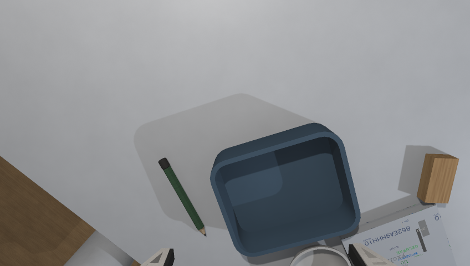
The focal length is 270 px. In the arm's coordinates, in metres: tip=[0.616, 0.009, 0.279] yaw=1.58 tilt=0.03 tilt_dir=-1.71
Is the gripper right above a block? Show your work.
Block: pixel (437, 178)
Going straight down, the gripper lands at: (252, 149)
Offset right in the picture ≈ 0.212 m
Offset up in the picture ≈ -0.034 m
Picture right, in the arm's axes = (cos(yaw), sin(yaw)) = (cos(1.58), sin(1.58)) = (-0.009, 1.000)
Picture up, in the arm's axes = (-sin(yaw), cos(yaw)) = (-1.000, -0.009)
Move = offset right × picture right + offset up × picture up = 0.212 × (-0.009, 1.000) + (-0.034) × (-1.000, -0.009) = (0.032, 0.212) m
Target = tip + move = (0.616, 0.009) + (0.032, 0.212) = (0.648, 0.221) m
Distance to move = √(0.032² + 0.212²) = 0.214 m
Lined up (within 0.02 m)? 0.214 ≥ 0.02, so no
